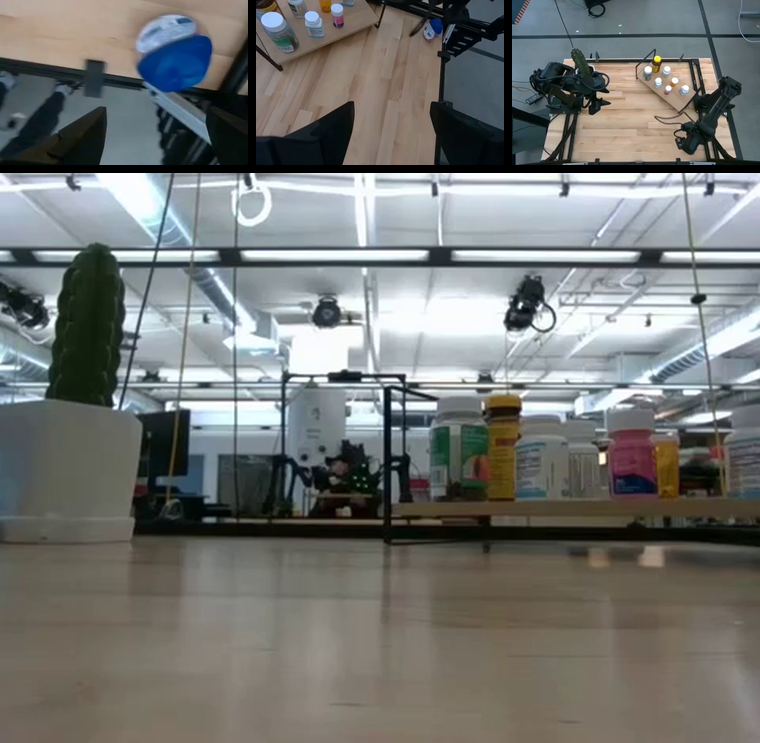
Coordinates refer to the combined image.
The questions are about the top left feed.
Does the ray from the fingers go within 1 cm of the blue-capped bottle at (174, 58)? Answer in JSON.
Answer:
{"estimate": false}
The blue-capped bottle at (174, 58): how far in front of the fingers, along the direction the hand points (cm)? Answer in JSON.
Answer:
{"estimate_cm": 7.0}
